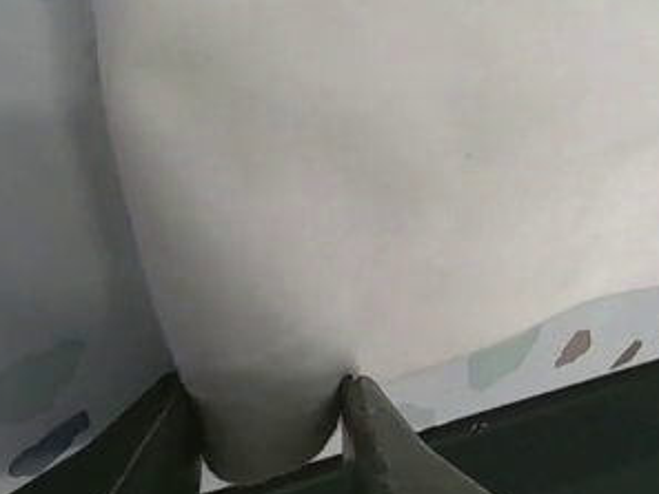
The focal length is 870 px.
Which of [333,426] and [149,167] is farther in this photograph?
[333,426]

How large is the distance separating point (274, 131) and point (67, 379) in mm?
53

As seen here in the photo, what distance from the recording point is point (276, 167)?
0.126m

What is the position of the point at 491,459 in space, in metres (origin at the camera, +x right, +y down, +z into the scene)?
(0.038, 0.050, 0.204)

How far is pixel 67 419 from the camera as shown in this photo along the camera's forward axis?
0.466ft

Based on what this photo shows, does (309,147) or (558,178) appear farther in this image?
(558,178)

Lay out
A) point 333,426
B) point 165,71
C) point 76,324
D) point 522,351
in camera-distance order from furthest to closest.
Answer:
point 522,351 → point 333,426 → point 76,324 → point 165,71

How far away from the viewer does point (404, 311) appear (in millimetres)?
154

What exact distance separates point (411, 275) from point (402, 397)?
1.52 inches

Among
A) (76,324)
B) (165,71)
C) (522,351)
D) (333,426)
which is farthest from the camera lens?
(522,351)

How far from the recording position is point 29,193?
0.118m

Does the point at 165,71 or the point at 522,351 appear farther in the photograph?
the point at 522,351

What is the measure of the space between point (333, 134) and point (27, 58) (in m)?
0.044

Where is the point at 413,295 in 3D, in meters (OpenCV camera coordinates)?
(0.015, 0.009, 0.153)

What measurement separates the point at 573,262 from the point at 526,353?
0.097 ft

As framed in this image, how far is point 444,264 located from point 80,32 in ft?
0.246

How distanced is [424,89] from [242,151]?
31 millimetres

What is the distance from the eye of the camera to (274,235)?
0.130m

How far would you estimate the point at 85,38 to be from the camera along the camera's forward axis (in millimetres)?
110

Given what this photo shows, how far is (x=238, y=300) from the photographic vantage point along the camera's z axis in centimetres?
13.0

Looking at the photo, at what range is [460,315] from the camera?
0.163m

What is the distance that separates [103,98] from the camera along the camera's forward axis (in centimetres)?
11.5

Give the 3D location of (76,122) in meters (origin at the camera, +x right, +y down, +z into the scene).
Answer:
(-0.034, -0.017, 0.115)
